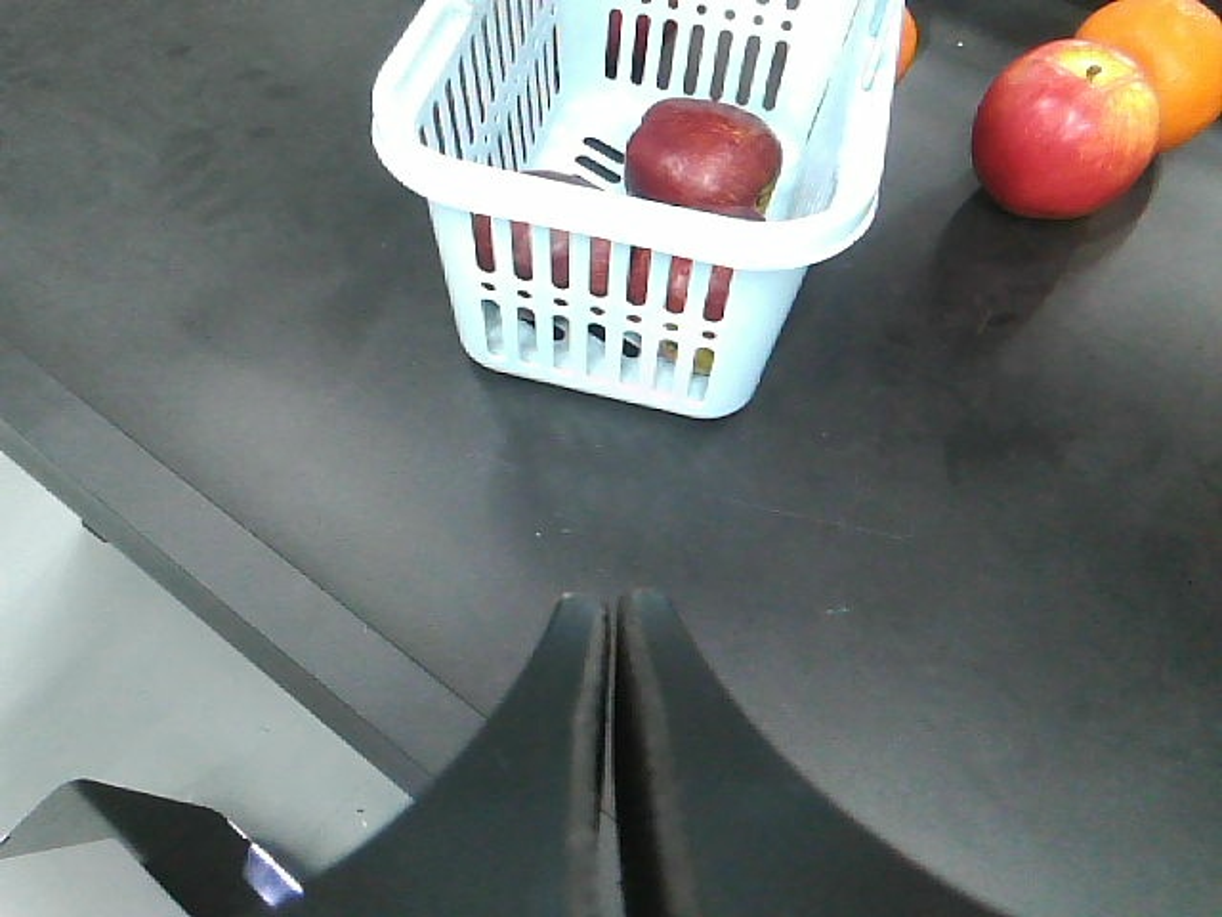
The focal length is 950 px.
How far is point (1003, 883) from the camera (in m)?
0.356
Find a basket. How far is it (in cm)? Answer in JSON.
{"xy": [600, 291], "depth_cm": 41.1}
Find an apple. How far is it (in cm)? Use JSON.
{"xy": [1066, 119], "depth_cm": 51.0}
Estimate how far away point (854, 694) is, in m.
0.396
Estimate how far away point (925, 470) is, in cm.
46.4
